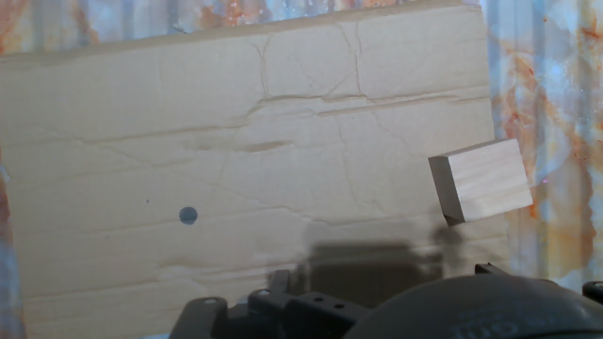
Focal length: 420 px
### From this photo, how wide is the block seen at (478, 172) (centimetres)? Just the number.
7.7

### How far would I have to move to get from the block seen at (478, 172) to the cardboard seen at (270, 125) in a straight line (centimetres)? Just the number.
19.6

### Need depth of the block seen at (478, 172) from the camera. Give it in centimetres. Just the number.
36.3

